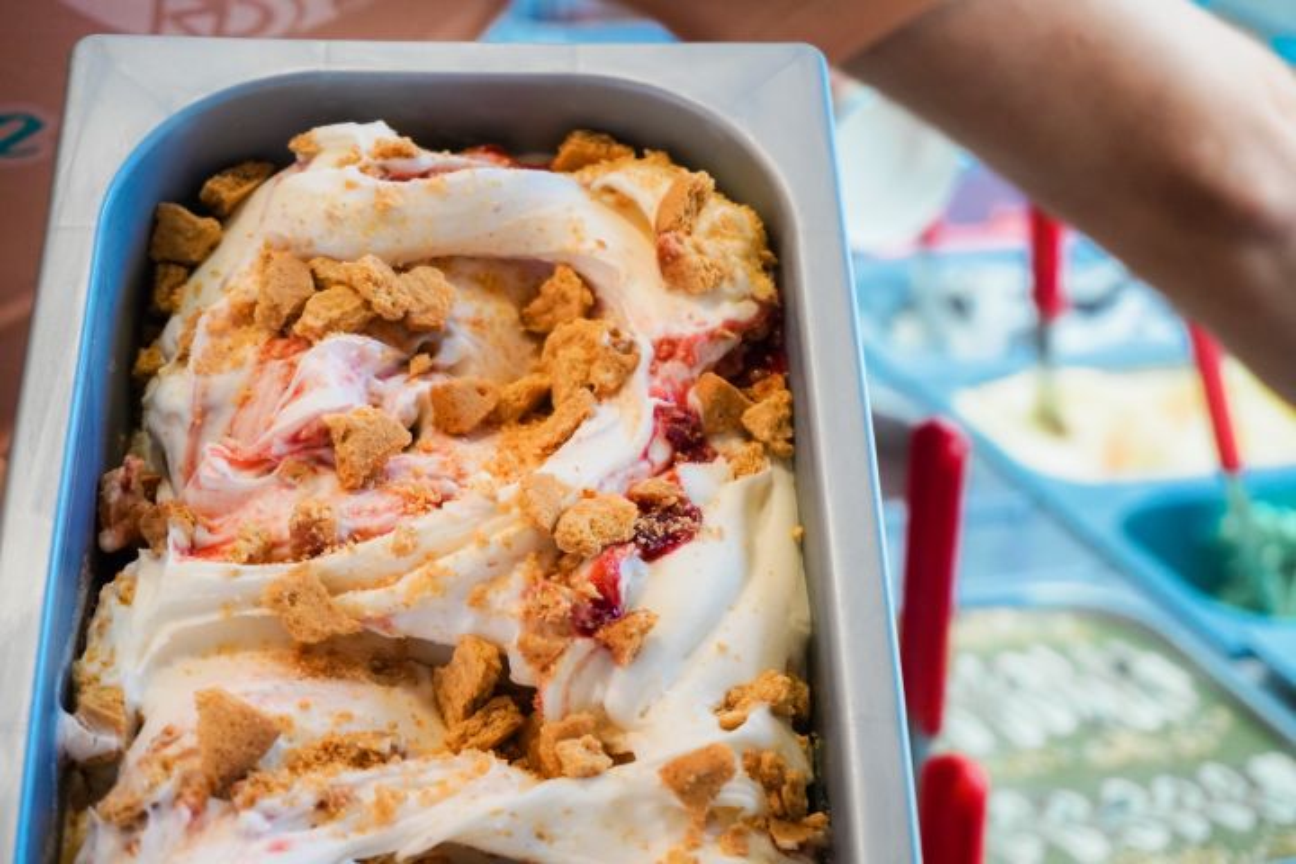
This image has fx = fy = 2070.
[request] Compare the real-world size of the crumbly topping near (306, 607) and the red handle near (929, 567). Which is larger?
[reply] The red handle.
[request] The crumbly topping near (306, 607): how wide? Give it in mm.
[reply] Approx. 14 mm.
[request] How wide is the golden brown crumb near (231, 737) from the gripper's point of view? Give it in mm.
[reply] Approx. 20 mm.
